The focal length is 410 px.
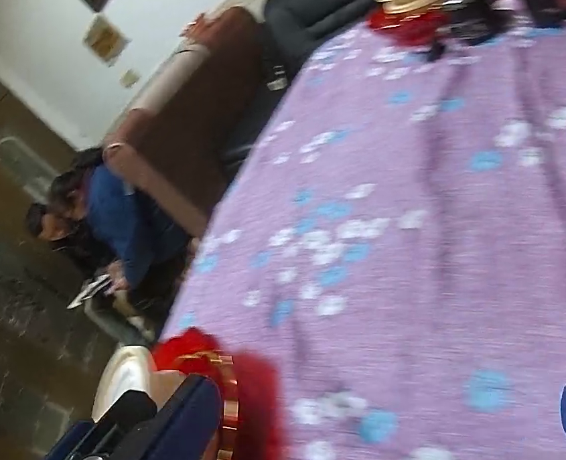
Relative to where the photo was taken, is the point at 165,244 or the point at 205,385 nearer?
the point at 205,385

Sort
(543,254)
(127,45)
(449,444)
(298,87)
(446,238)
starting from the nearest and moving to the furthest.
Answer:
1. (449,444)
2. (543,254)
3. (446,238)
4. (298,87)
5. (127,45)

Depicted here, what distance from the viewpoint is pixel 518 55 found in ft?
1.06

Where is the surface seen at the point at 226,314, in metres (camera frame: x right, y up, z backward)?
(-0.059, -0.083, -0.408)

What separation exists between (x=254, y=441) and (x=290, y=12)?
1.62 m

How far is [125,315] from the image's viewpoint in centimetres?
219.2

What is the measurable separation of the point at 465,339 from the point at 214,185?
1.41 metres

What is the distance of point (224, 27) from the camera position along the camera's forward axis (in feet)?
5.52

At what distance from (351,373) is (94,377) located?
10.240 feet

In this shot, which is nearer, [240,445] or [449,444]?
[449,444]

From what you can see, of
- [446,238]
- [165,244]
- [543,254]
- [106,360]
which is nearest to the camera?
[543,254]

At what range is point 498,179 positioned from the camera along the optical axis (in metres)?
0.26

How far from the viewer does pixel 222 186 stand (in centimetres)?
157.0

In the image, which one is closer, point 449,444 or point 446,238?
point 449,444

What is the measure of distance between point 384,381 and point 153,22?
7.741 feet

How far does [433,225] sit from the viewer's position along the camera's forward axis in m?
0.28

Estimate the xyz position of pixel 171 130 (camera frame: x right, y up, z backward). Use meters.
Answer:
(-0.416, 0.354, -1.434)

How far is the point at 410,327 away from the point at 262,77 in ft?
5.55

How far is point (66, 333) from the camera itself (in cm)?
274.3

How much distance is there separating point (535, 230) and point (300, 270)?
204 mm

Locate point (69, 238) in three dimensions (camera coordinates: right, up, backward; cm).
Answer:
(-117.5, -2.6, -203.9)

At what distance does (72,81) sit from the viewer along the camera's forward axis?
2.62m

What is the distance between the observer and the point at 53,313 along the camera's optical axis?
271.4 centimetres
